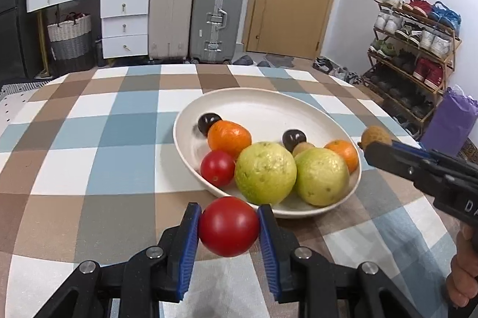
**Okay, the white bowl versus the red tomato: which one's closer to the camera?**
the red tomato

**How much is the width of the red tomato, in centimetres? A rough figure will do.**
3 cm

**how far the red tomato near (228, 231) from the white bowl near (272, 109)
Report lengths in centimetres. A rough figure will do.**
23 cm

